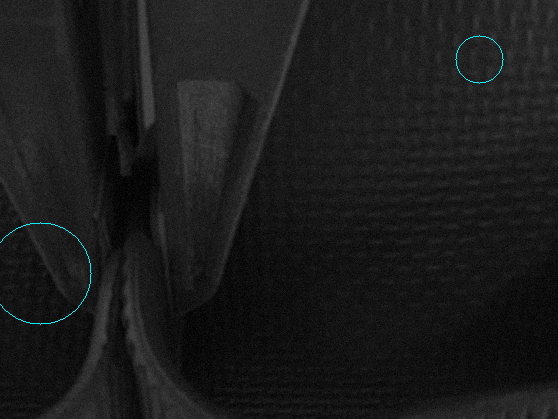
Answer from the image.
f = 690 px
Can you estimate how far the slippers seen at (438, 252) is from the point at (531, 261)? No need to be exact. 2 cm
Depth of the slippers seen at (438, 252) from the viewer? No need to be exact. 16 cm
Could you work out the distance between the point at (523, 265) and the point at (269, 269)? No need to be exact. 6 cm
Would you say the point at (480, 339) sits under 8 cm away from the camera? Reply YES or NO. NO
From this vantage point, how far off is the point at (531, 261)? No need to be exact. 16 cm
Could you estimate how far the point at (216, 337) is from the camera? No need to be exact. 15 cm
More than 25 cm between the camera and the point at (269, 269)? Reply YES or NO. NO
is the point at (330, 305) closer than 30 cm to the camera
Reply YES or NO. YES
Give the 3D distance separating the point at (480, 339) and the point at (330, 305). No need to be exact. 4 cm
